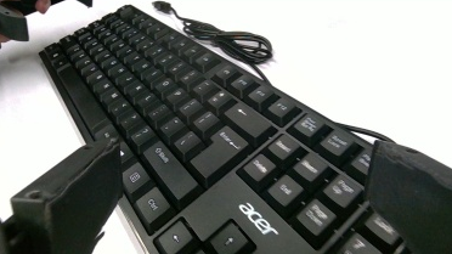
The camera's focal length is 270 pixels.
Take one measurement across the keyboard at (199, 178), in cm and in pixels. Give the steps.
Actual size ≈ 13.1 cm
Opposite edges: (126, 217), (322, 114)
Size in pixels = √((322 − 126)² + (217 − 114)²) = 221 px
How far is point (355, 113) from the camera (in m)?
0.178
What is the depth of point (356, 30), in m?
0.246
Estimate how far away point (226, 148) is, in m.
0.159
